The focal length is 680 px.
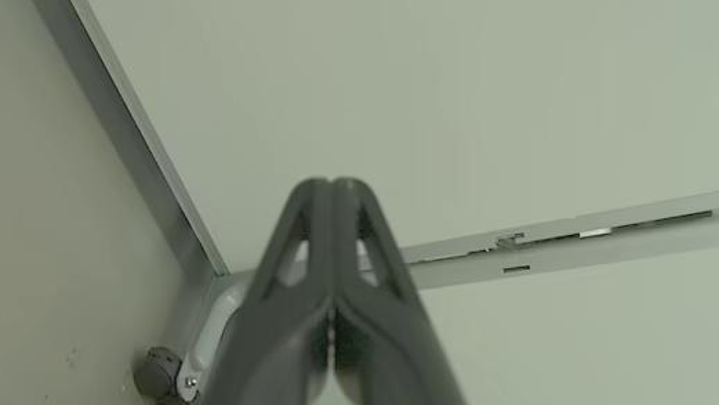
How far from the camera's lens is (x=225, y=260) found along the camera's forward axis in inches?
38.44

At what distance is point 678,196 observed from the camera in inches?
33.74

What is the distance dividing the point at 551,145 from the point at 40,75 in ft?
2.017

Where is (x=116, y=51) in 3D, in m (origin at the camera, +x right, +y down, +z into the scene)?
(-0.291, -0.181, 0.788)

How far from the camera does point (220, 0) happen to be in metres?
0.743

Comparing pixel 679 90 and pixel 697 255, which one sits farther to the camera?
pixel 697 255

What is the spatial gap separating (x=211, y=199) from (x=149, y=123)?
0.135 metres

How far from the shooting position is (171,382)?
2.789 ft

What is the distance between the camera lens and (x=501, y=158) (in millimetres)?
841

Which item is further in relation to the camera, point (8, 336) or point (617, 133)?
point (617, 133)

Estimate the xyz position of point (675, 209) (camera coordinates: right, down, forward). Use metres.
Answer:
(0.393, 0.007, 0.871)

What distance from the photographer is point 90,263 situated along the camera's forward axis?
80.5 centimetres

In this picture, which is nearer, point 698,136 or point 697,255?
point 698,136

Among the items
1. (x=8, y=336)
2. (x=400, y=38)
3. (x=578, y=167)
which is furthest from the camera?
(x=578, y=167)

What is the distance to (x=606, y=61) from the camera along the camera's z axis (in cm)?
75.8

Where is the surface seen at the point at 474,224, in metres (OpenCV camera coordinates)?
(0.150, 0.028, 0.903)

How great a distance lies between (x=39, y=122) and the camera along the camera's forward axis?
757mm

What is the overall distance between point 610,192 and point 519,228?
0.393 feet

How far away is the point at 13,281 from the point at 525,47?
601mm

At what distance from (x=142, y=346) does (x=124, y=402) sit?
3.10 inches

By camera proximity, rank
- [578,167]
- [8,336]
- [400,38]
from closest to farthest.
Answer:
[8,336] → [400,38] → [578,167]

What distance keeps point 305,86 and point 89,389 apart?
43.0cm

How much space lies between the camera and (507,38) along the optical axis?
2.459 feet
